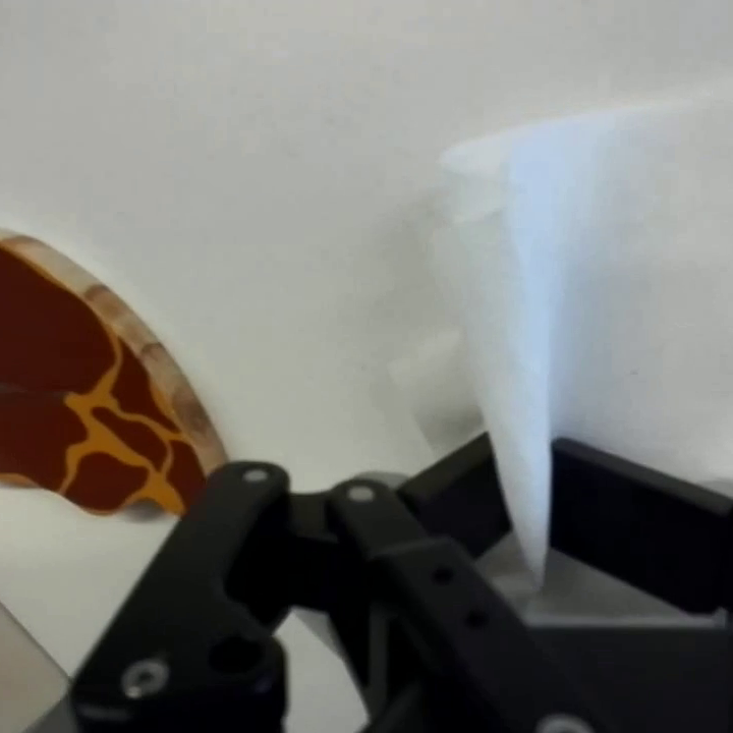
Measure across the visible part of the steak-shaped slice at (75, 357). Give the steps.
True size ≈ 5.4 cm
Edges: (41, 488), (96, 281)
Apparent size = √((96 − 41)² + (488 − 281)²) = 214 px
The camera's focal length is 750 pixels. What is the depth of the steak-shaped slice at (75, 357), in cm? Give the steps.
Depth = focal length × true size / apparent size = 750 × 5.4 / 214 = 18.9 cm
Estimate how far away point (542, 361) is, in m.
0.141
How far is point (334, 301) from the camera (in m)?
0.161
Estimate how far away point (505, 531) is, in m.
0.105
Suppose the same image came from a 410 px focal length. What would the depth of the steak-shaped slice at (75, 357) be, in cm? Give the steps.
Depth = focal length × true size / apparent size = 410 × 5.4 / 214 = 10.3 cm
